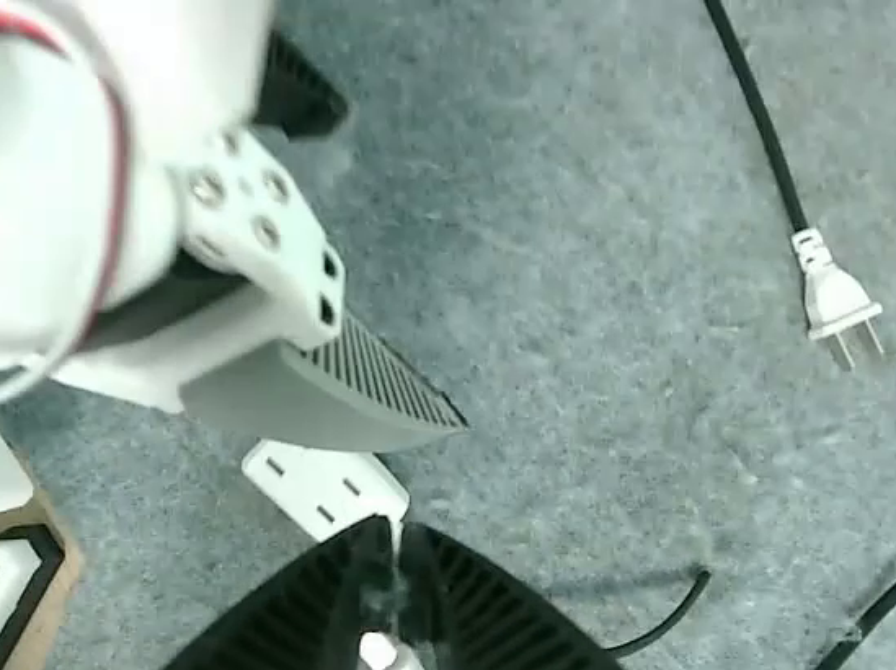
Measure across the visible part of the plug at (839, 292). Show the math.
Actual size ≈ 2.4 cm
Opposite edges: (808, 318), (856, 278)
Size in pixels = √((856 − 808)² + (318 − 278)²) = 62 px
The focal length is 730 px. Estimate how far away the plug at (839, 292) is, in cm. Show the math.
Depth = focal length × actual size ÷ size in pixels = 730 × 2.4 ÷ 62 = 28.3 cm
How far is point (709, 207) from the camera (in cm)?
26.8
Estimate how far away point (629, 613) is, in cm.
25.5
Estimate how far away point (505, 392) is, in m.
0.256
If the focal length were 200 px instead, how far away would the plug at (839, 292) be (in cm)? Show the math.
Depth = focal length × actual size ÷ size in pixels = 200 × 2.4 ÷ 62 = 7.7 cm
